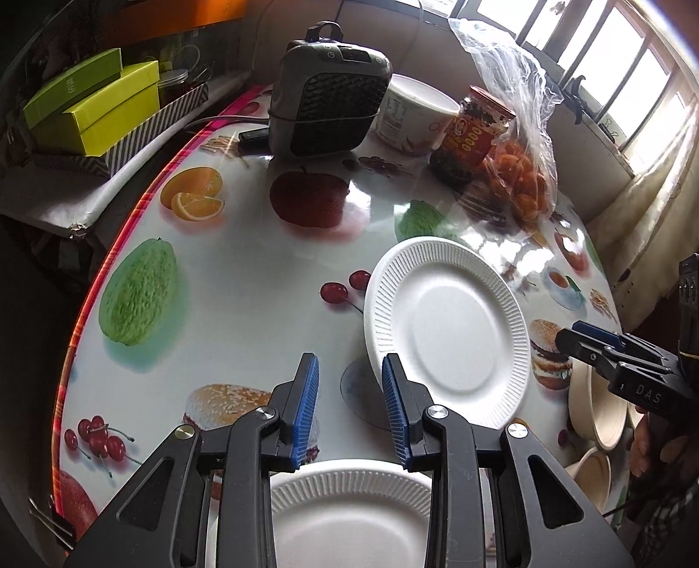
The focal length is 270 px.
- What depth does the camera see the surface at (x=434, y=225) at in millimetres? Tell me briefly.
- Seen from the camera, the surface at (x=434, y=225) lies at a depth of 266 millimetres.
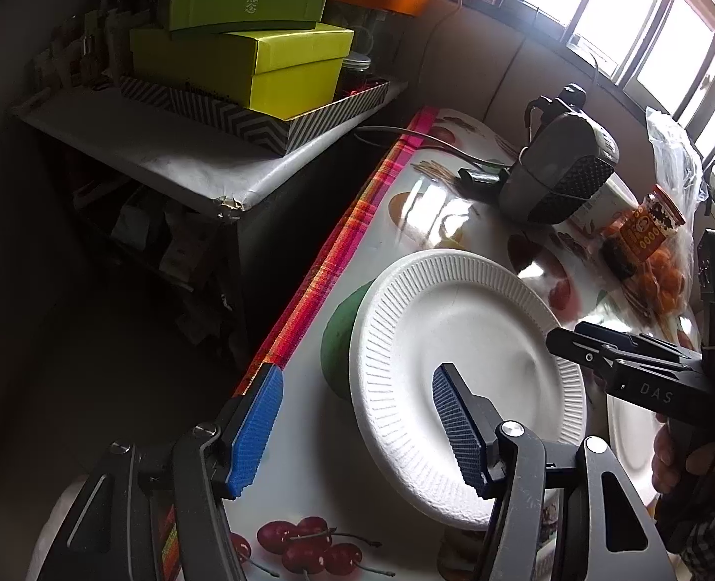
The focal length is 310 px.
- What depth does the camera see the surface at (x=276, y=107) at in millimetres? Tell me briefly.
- Seen from the camera, the surface at (x=276, y=107) lies at a depth of 255 millimetres.
